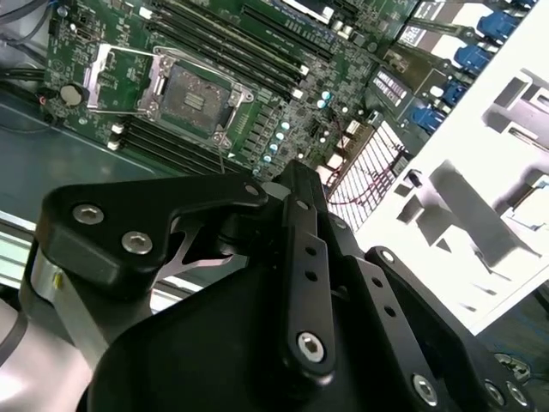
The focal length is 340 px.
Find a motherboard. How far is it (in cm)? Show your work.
Pixel: (190, 86)
Edges: (45, 90), (365, 90)
Span in the image = 365 - 45 = 320 px
Physical span: about 31.9 cm
Depth = focal length * physical span / span in the image = 340 * 31.9 / 320 = 33.9 cm
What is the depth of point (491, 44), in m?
0.197
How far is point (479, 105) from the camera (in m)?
0.185
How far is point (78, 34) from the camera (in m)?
0.306
